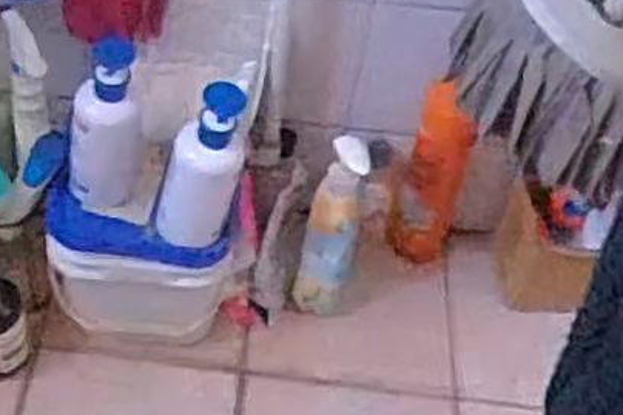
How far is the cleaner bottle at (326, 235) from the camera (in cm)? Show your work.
Opposite edges: (352, 135), (314, 313)
Real span ≈ 21.3 cm
Span in pixels = √((352 - 314)² + (313 - 135)²) = 182 px
Focal length ≈ 990 px
Depth = focal length · real span / span in pixels = 990 · 21.3 / 182 = 115.9 cm
